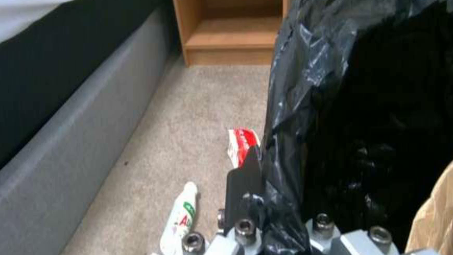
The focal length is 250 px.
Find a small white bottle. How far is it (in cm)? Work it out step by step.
Location: (180, 222)
Edge pixels: (169, 216), (192, 224)
Span in the image = √((192 − 169)² + (224 − 216)²) = 24 px
Real span ≈ 4.8 cm
Distance = focal length × real span ÷ span in the image = 250 × 4.8 ÷ 24 = 50.0 cm
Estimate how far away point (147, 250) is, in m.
0.536
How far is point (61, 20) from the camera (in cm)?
49.3
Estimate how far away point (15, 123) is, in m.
0.442
